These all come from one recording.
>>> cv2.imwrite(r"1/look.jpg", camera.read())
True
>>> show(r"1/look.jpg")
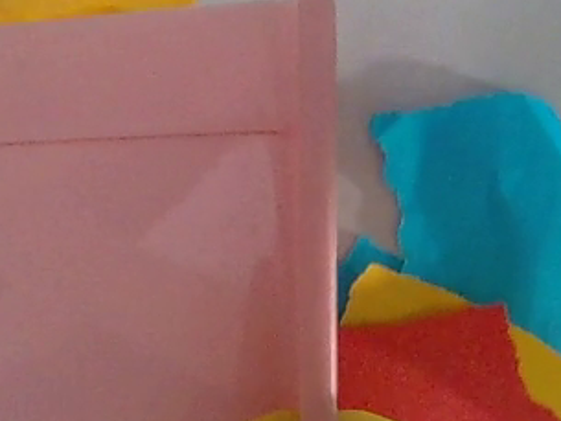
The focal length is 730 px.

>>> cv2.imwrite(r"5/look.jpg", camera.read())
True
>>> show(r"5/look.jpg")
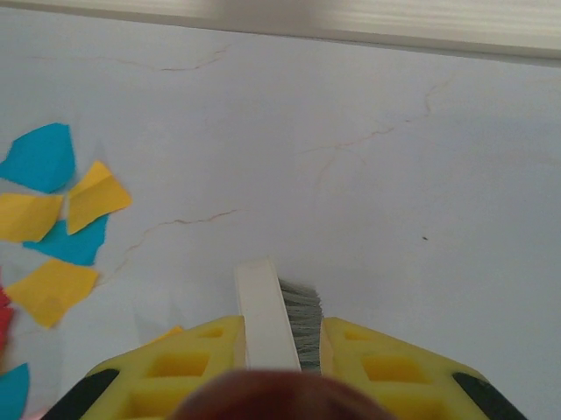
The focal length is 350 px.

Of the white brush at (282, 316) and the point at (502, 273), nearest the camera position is the white brush at (282, 316).
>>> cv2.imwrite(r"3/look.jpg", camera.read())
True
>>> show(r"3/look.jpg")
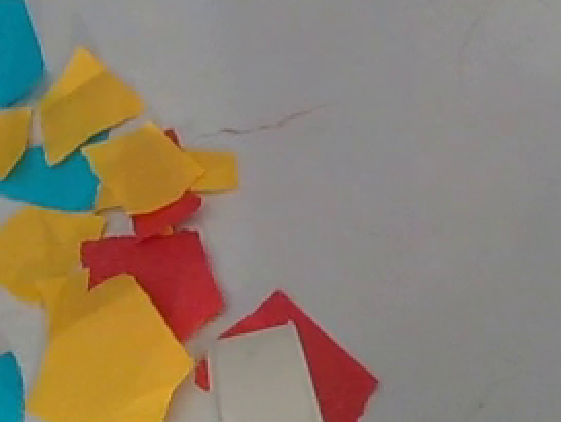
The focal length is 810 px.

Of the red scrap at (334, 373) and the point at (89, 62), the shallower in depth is the red scrap at (334, 373).
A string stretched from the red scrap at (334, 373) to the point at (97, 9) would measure 23 cm.
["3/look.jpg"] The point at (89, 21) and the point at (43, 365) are 18 cm apart.
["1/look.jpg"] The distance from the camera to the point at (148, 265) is 11 cm.
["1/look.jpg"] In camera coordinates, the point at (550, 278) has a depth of 11 cm.
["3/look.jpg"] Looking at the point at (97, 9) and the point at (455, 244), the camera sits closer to the point at (455, 244).
